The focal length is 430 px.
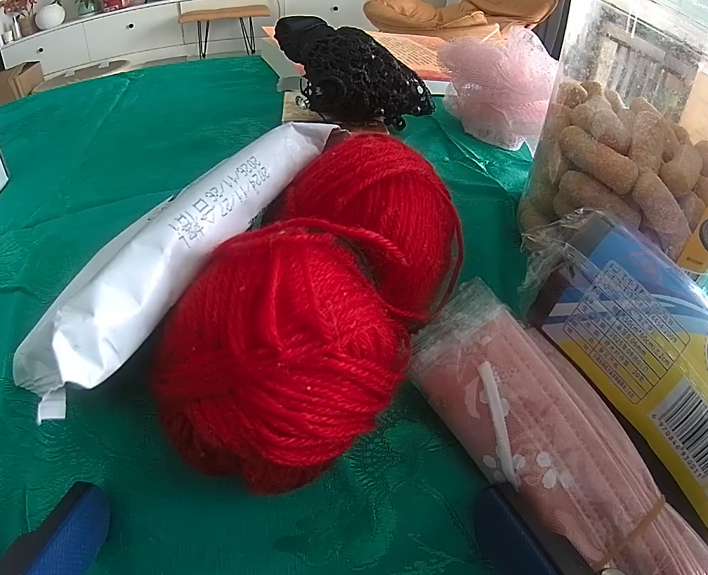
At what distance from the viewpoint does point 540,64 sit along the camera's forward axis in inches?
9.61

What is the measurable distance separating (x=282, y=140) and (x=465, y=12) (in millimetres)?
1863

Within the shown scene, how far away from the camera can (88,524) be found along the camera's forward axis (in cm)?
8.0

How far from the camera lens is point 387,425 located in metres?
0.127

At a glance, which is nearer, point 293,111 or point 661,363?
point 661,363

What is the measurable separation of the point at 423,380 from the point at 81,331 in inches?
3.82

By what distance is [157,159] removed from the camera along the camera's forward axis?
0.232m

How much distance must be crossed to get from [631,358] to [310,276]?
0.102m

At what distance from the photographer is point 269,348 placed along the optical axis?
0.089 m

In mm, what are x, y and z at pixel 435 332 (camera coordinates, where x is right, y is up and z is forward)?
(26, -14, 136)

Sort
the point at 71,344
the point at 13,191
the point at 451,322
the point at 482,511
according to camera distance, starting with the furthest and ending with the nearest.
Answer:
the point at 13,191, the point at 451,322, the point at 482,511, the point at 71,344

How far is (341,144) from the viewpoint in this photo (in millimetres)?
133

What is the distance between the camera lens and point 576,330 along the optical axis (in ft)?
0.427

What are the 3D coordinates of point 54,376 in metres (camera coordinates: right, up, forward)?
(-0.065, -0.017, 0.077)

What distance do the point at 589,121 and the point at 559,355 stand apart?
103 mm

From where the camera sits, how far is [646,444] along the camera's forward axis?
4.30 inches

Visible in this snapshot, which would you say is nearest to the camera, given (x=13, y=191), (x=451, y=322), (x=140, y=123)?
(x=451, y=322)

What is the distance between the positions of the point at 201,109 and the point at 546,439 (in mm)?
303

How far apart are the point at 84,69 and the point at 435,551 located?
2.972m

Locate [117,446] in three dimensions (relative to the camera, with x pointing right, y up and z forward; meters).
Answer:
(-0.070, -0.046, 0.108)

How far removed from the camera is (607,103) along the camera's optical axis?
0.154 metres

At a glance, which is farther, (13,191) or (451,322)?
(13,191)

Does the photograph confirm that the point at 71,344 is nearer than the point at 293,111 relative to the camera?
Yes
